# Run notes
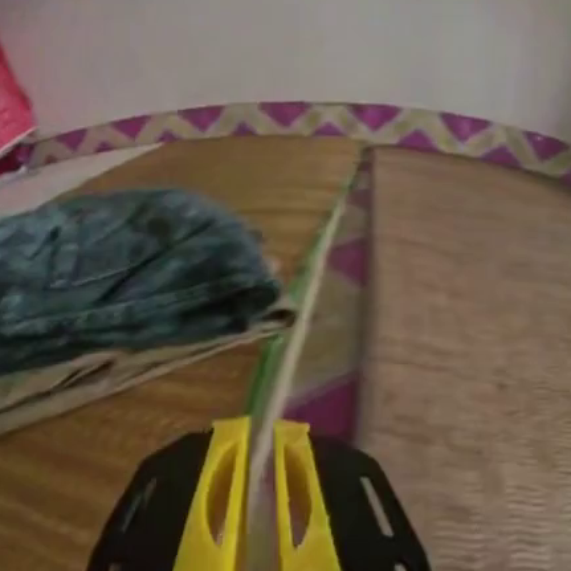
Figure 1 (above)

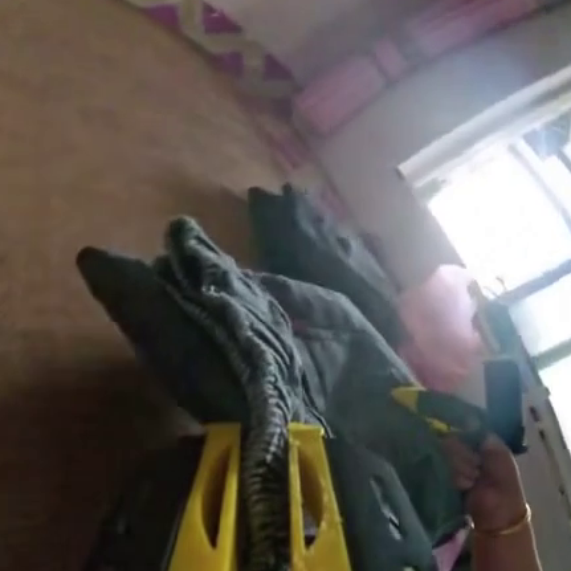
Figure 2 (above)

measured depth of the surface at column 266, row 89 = 202.4 centimeters
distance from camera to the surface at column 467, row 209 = 183.3 centimeters
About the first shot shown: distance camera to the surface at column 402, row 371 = 40.1 centimeters
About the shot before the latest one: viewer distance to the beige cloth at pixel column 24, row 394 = 32.8 centimeters
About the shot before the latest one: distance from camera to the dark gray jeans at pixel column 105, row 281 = 44.0 centimeters
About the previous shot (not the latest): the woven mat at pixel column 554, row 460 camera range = 29.5 centimeters
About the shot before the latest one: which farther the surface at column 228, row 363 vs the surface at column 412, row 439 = The surface at column 228, row 363
